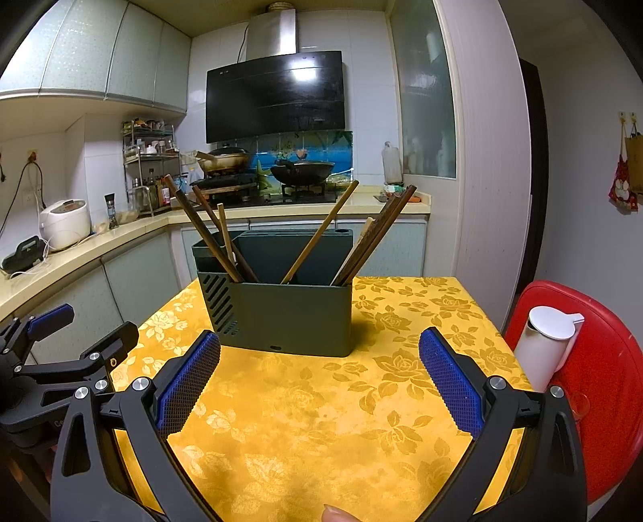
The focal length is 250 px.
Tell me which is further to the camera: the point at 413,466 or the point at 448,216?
the point at 448,216

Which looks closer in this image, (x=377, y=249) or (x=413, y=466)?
(x=413, y=466)

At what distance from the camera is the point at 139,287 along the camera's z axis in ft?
2.74

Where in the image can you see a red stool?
(595, 382)

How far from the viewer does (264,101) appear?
117.6cm

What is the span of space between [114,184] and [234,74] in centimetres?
95.2

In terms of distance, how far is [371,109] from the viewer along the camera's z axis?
126.9 cm

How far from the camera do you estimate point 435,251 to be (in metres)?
0.89

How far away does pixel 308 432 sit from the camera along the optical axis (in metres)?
0.22

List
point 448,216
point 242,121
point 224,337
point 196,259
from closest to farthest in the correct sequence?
point 196,259
point 224,337
point 448,216
point 242,121

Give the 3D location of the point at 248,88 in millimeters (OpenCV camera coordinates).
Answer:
(-419, -1028, 1143)

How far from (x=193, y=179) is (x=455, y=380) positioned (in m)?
1.70

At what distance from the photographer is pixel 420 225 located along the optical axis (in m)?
0.96

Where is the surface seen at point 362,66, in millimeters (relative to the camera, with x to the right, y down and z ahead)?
(268, -1230, 1160)

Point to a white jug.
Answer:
(543, 345)

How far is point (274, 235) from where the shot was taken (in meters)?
0.32

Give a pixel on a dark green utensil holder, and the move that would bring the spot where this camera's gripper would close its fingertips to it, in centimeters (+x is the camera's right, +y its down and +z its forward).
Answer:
[289, 317], offset (-3.9, 3.3, 18.4)

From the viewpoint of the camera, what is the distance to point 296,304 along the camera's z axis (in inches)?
11.93

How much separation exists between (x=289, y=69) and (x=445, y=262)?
4.283 feet

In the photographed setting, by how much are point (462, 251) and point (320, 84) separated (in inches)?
45.26

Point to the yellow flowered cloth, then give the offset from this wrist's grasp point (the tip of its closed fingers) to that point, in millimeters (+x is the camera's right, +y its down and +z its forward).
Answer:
(322,422), offset (2, 135, 99)
